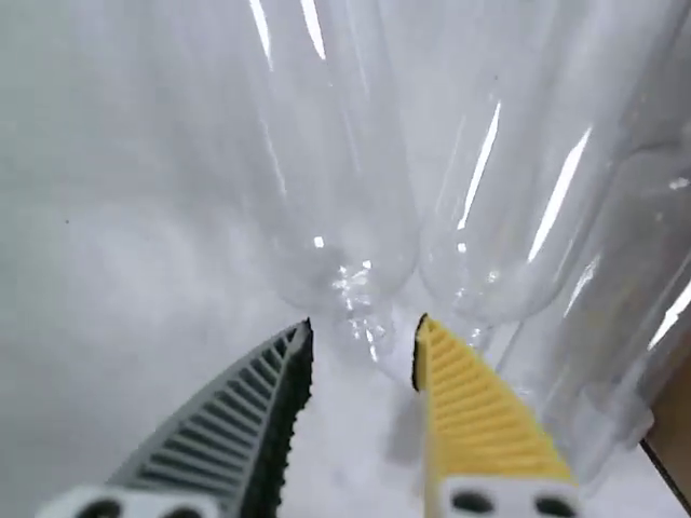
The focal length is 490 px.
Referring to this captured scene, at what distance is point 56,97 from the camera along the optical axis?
0.135 meters

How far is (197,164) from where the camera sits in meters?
0.144

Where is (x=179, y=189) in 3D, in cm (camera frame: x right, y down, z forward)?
(-4.9, -2.1, 14.7)

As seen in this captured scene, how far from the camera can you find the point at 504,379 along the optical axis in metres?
0.177

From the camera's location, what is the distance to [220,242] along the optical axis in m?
0.154

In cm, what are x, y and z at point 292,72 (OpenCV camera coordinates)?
(-1.4, -5.1, 13.4)

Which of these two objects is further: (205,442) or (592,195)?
(592,195)

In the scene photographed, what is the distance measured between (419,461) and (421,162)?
0.118 metres

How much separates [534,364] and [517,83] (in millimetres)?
97

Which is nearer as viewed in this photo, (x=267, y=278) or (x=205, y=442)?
(x=205, y=442)

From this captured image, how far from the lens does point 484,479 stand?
0.261ft

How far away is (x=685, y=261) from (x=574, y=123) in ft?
0.206

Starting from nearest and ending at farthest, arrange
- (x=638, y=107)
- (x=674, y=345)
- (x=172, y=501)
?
(x=172, y=501) → (x=638, y=107) → (x=674, y=345)

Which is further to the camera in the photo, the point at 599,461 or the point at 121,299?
the point at 599,461

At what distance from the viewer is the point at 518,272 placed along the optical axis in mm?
160

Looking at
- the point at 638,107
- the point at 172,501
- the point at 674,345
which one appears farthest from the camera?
the point at 674,345

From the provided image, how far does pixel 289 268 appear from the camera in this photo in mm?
158

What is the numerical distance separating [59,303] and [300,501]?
120 mm

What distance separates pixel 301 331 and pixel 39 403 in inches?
4.62

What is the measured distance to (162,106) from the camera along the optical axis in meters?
0.137

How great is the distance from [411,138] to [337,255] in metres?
0.042

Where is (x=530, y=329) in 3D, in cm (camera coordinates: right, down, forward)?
(6.5, 2.4, 16.9)

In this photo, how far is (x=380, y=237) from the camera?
15.4 centimetres
